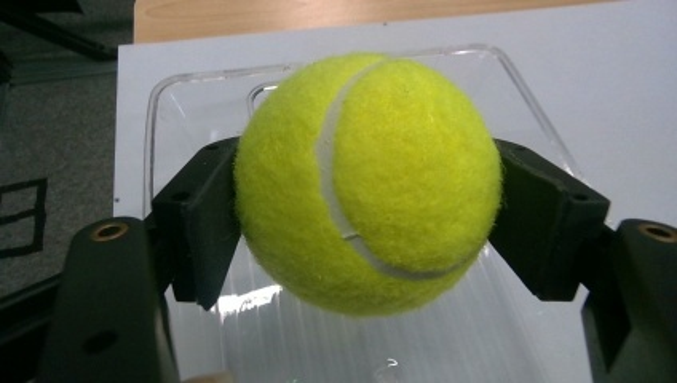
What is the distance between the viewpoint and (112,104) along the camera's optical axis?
101.0cm

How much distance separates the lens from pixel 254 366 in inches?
6.23

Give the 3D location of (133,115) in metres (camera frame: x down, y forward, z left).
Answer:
(-0.049, 0.223, 0.133)

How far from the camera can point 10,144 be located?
92.6 centimetres

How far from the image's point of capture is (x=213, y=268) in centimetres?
8.3

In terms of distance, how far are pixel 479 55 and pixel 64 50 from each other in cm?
135.2

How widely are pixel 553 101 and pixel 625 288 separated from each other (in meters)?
0.24

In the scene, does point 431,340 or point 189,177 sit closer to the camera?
point 189,177

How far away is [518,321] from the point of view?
18.0cm

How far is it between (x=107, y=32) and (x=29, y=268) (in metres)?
0.81

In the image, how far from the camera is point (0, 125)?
3.113 feet

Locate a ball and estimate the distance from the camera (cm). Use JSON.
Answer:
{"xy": [368, 182], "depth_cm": 7.3}

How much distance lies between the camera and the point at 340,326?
6.68 inches

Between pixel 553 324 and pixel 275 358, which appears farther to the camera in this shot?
pixel 553 324

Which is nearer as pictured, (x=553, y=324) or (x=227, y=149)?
(x=227, y=149)

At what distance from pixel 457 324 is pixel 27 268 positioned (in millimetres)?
988

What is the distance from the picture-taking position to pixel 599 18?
31.5 cm

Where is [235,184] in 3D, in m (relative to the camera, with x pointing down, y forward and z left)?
(-0.002, 0.092, 0.027)
